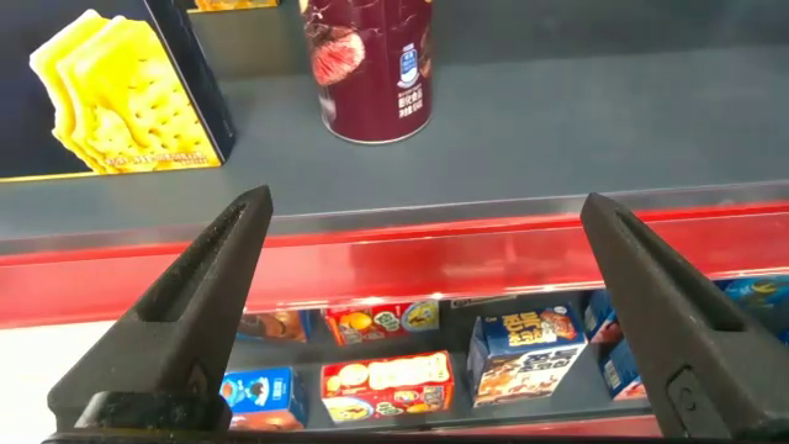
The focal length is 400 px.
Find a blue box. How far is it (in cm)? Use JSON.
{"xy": [527, 343], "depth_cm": 41.6}
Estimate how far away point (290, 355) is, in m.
0.557
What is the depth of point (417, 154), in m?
0.224
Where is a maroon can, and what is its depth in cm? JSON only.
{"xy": [367, 35], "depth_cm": 18.7}
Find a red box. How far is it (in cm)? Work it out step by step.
Position in the image: (382, 387)
Endpoints: (321, 395), (452, 379)
Apparent size = √((452 - 321)² + (395 - 379)²) = 132 px
True size ≈ 14.9 cm
Depth = focal length × true size / apparent size = 400 × 14.9 / 132 = 45.2 cm
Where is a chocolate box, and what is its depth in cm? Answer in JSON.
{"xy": [114, 110], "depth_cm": 19.8}
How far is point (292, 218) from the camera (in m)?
0.203
